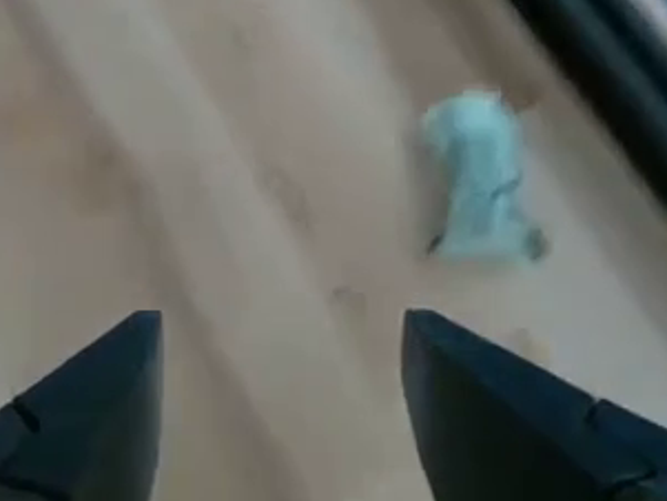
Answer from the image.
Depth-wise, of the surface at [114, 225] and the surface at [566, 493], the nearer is the surface at [566, 493].
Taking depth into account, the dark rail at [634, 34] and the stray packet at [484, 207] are seven centimetres apart.
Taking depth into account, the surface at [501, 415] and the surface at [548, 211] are fourteen centimetres apart.
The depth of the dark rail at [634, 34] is twenty-two centimetres.
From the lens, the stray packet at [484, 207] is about twenty-one centimetres away.
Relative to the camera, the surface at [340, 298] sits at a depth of twenty centimetres.
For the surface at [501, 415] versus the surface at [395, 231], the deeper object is the surface at [395, 231].
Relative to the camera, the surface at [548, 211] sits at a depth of twenty-one centimetres.
